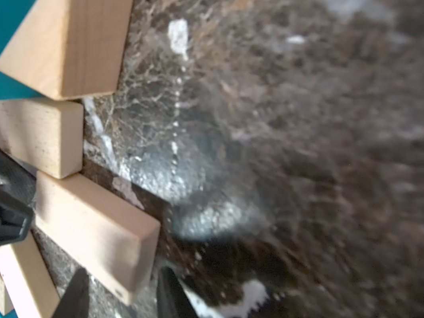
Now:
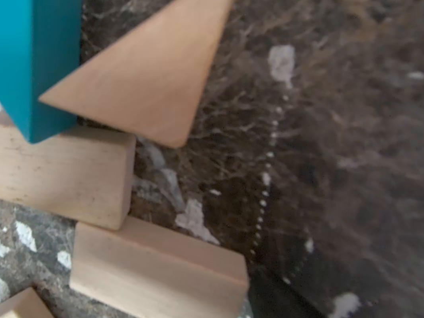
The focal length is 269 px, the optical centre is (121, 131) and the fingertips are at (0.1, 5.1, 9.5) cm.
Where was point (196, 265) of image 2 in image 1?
[106, 216]
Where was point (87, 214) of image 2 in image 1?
[41, 164]
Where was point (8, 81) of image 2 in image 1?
out of view
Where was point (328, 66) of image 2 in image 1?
[214, 36]
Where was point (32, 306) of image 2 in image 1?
[26, 245]
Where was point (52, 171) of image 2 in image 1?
[22, 128]
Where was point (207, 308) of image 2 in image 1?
[115, 259]
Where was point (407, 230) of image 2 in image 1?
[305, 214]
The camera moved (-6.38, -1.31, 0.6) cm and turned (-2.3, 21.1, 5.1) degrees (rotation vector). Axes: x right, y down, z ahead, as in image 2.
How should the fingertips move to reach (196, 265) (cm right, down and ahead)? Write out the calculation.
Match in image 1: (106, 216)
Lens distortion: small
Corrected for the turn = (106, 216) rotated by (2.3, -21.1, -5.1) degrees = (9, 217)
Parallax in x = 9 - 196 = -187 px
Pixels from centre = 9 - 121 = -112 px
Depth = (focal length × move right - pixels from centre × move ahead) / parallax = (269 × (-6.38) - (-112) × 0.6) / (-187) = (-1716.22 - (-67.2)) / (-187) = -1649.02 / (-187) = 8.8 cm
Right of the camera ≈ 2.5 cm
Down from the camera ≈ 4.1 cm
Offset = (right, down, depth) - fingertips = (2.5, 4.1, 8.8) - (0.1, 5.1, 9.5) = (2.4, -1.0, -0.7) cm
Between the fingers? maybe
